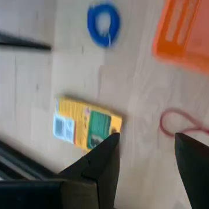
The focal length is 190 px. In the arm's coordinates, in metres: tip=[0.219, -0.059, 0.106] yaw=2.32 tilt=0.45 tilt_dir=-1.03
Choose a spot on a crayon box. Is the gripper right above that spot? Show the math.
Crayon box: pixel (87, 123)
Where the gripper would land: (184, 97)
Error right in the image ≈ -0.140 m
Error up in the image ≈ -0.050 m
Image right, in the arm's axes = (cos(yaw), sin(yaw)) = (cos(2.32), sin(2.32)) = (-0.681, 0.732)
Image up, in the arm's axes = (-sin(yaw), cos(yaw)) = (-0.732, -0.681)
Move = error right * image right + error up * image up = -0.140 * (-0.681, 0.732) + (-0.050) * (-0.732, -0.681) = (0.132, -0.068) m
Goal = tip + move = (0.219, -0.059) + (0.132, -0.068) = (0.351, -0.127) m
Length of the move = sqrt(0.132^2 + (-0.068)^2) = 0.148 m
Lined up (within 0.02 m)? 0.148 >= 0.02, so no
